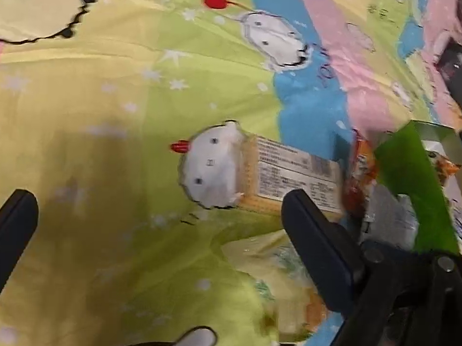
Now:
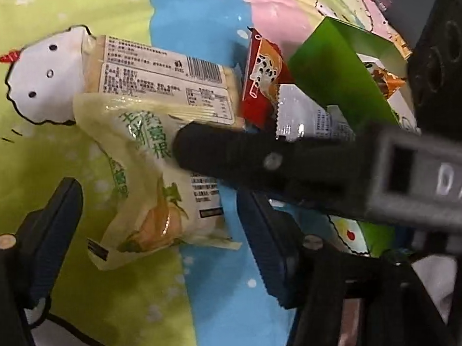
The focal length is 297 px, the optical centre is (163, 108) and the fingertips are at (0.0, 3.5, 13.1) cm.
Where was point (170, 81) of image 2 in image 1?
[300, 177]
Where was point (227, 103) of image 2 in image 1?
[334, 195]
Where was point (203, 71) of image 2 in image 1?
[320, 167]
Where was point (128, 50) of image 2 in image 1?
[272, 149]
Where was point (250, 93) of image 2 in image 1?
[351, 188]
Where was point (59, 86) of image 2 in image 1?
[218, 174]
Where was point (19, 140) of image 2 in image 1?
[196, 223]
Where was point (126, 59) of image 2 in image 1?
[272, 158]
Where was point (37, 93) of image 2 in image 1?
[202, 180]
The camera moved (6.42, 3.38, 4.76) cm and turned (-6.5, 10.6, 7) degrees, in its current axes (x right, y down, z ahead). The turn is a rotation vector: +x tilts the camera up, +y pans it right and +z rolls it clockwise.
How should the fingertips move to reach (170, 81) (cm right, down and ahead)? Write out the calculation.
In image 1: (300, 177)
Lens distortion: too large to triangulate
Estimated depth ≈ 17.4 cm
Right of the camera = (x − centre x) × depth ÷ focal length = (170 − 163) × 17.4 ÷ 297 = 0.4 cm
Down from the camera = (y − centre y) × depth ÷ focal length = (81 − 108) × 17.4 ÷ 297 = -1.6 cm
Offset = (right, down, depth) − fingertips = (0.4, -1.6, 17.4) − (0.0, 3.5, 13.1) = (0.4, -5.1, 4.3) cm
If I closed now, would that point be between the fingertips? no
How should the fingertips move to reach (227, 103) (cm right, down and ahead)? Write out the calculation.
In image 1: (334, 195)
Lens distortion: too large to triangulate
Estimated depth ≈ 18.3 cm
Right of the camera = (x − centre x) × depth ÷ focal length = (227 − 163) × 18.3 ÷ 297 = 3.9 cm
Down from the camera = (y − centre y) × depth ÷ focal length = (103 − 108) × 18.3 ÷ 297 = -0.3 cm
Offset = (right, down, depth) − fingertips = (3.9, -0.3, 18.3) − (0.0, 3.5, 13.1) = (3.9, -3.8, 5.2) cm
If I closed now, would that point be between the fingertips? no
